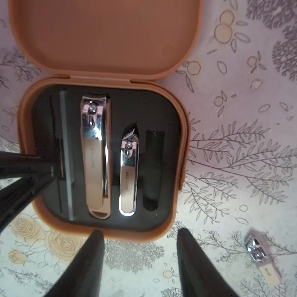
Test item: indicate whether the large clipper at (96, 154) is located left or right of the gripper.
left

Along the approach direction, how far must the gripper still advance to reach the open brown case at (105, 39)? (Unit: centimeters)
5.2 cm

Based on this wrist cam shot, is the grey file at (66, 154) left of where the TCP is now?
yes

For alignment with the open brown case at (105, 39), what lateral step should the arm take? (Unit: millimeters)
21 mm to the left

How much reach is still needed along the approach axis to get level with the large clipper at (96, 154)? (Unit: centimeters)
3.5 cm

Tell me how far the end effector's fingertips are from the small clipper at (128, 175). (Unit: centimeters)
4.0 cm

